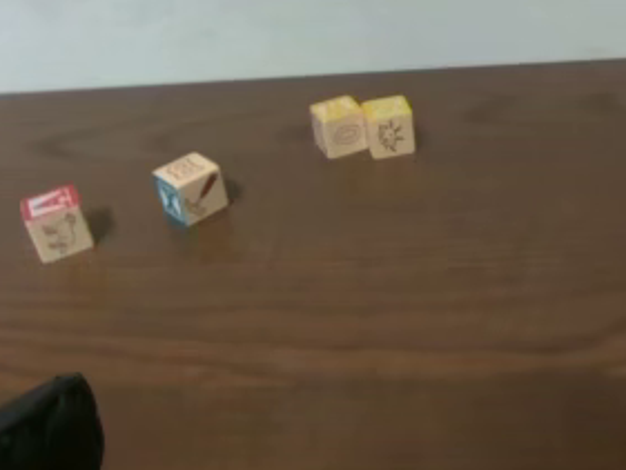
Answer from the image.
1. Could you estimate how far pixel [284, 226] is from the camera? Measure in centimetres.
43.8 centimetres
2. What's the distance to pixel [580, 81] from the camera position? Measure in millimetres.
528 millimetres
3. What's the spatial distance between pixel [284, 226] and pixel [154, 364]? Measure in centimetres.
11.3 centimetres
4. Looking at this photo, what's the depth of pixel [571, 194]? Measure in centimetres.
41.2 centimetres
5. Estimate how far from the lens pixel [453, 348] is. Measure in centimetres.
33.4 centimetres
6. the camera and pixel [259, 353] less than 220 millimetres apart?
no
